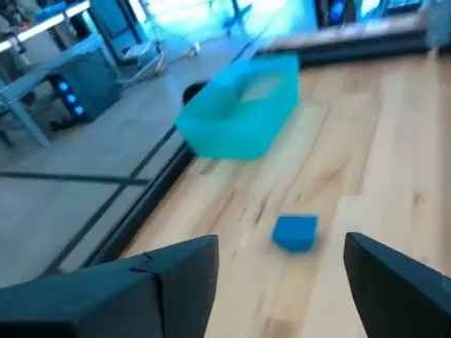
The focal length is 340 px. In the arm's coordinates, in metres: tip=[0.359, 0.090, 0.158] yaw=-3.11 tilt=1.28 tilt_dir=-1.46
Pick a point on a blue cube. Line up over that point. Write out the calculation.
Blue cube: at (297, 231)
Spot straight below the gripper: below the picture
Gap right in the picture ≈ -0.003 m
Gap up in the picture ≈ 0.149 m
Picture right, in the arm's axes = (cos(yaw), sin(yaw)) = (cos(-3.11), sin(-3.11)) = (-1.000, -0.032)
Picture up, in the arm's axes = (-sin(yaw), cos(yaw)) = (0.032, -1.000)
Move = gap right × picture right + gap up × picture up = -0.003 × (-1.000, -0.032) + 0.149 × (0.032, -1.000) = (0.008, -0.149) m
Goal = tip + move = (0.359, 0.090) + (0.008, -0.149) = (0.367, -0.059) m
Length of the move = √(0.008² + (-0.149)²) = 0.149 m
Lined up before moving (within 0.02 m)? 0.149 ≥ 0.02, so no
